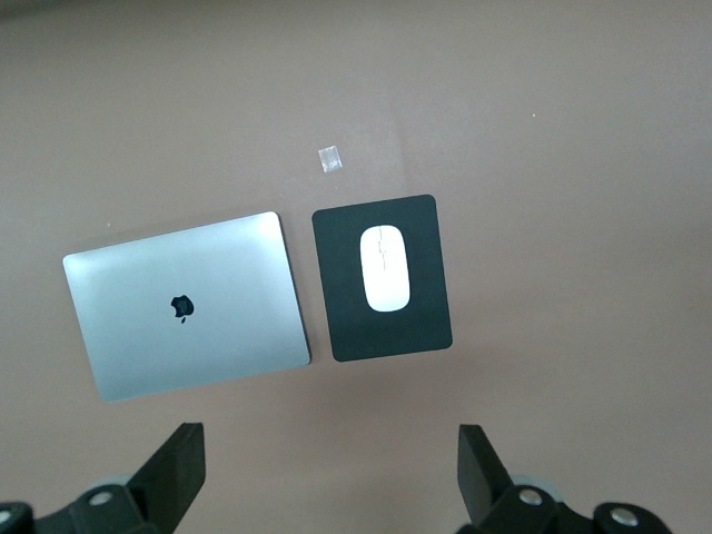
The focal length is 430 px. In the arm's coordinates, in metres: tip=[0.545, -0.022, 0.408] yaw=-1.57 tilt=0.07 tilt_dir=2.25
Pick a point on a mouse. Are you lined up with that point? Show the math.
Mouse: pixel (384, 260)
Going straight down, the gripper lands at: (369, 277)
Error right in the image ≈ 0.020 m
Error up in the image ≈ 0.021 m
Image right, in the arm's axes = (cos(yaw), sin(yaw)) = (cos(-1.57), sin(-1.57)) = (0.001, -1.000)
Image up, in the arm's axes = (-sin(yaw), cos(yaw)) = (1.000, 0.001)
Move = error right × image right + error up × image up = 0.020 × (0.001, -1.000) + 0.021 × (1.000, 0.001) = (0.021, -0.020) m
Target = tip + move = (0.545, -0.022) + (0.021, -0.020) = (0.566, -0.042) m
Length of the move = √(0.021² + (-0.020)²) = 0.029 m
Lined up (within 0.02 m)? 0.029 ≥ 0.02, so no
